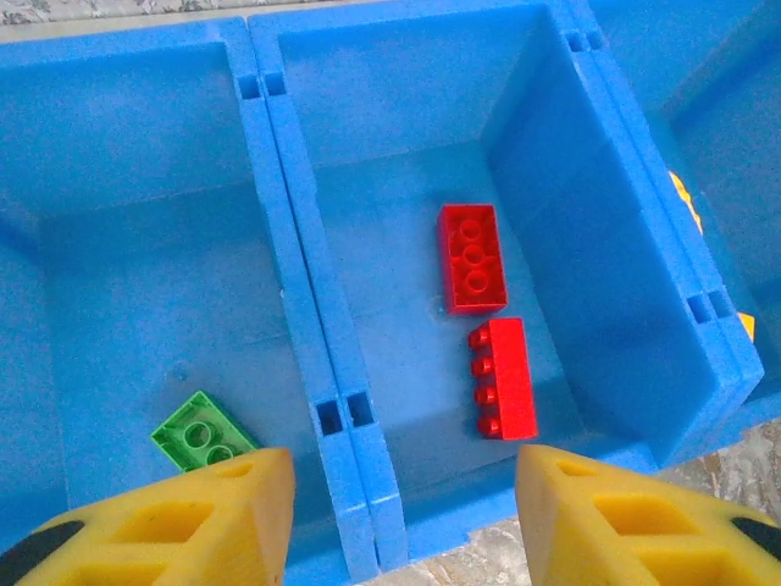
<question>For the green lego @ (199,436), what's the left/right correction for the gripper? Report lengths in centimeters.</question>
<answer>The lateral move that lines the hand up with the green lego @ (199,436) is 10.2 cm left.</answer>
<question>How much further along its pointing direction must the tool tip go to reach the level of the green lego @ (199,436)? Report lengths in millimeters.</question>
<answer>Depth-wise, along the approach, the green lego @ (199,436) lies in front of the fingers by 115 mm.</answer>
